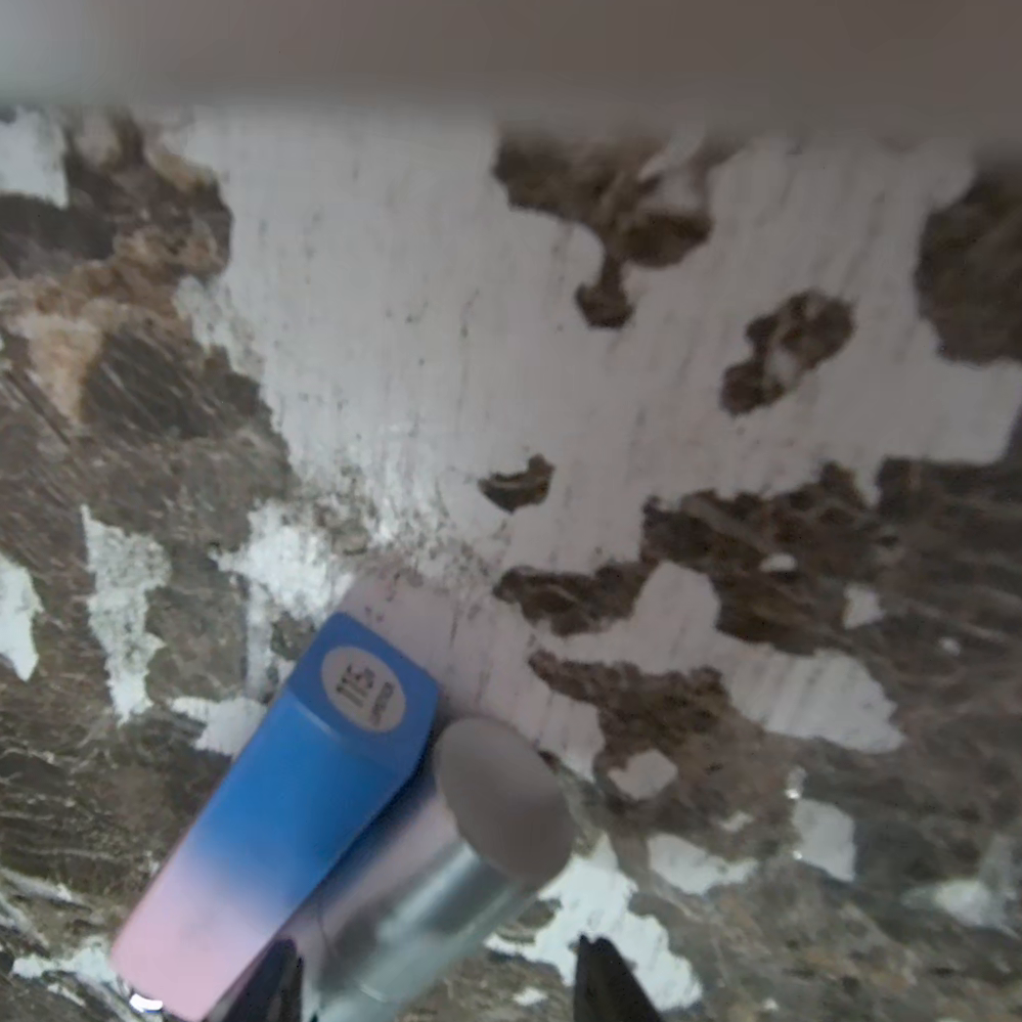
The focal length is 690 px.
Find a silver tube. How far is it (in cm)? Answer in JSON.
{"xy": [465, 843], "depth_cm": 8.4}
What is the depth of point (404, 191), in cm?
7.9
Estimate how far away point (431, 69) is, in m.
0.07
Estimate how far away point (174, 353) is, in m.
0.09
